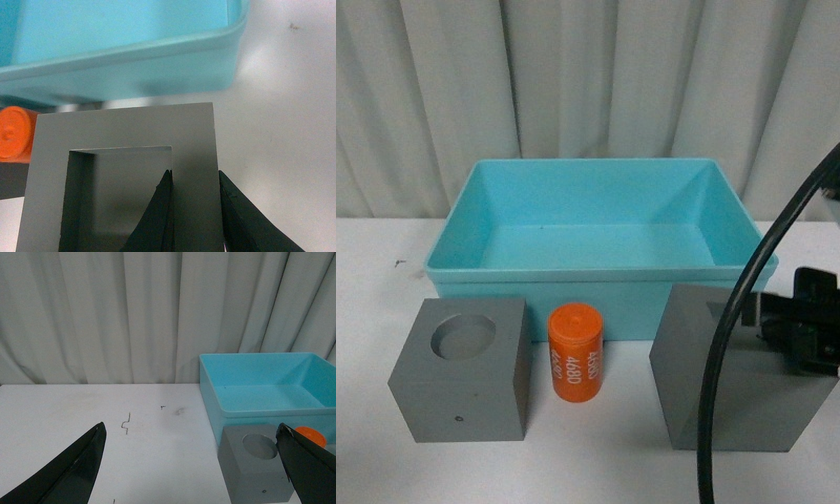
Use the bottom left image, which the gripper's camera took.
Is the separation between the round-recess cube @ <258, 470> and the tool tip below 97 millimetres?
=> No.
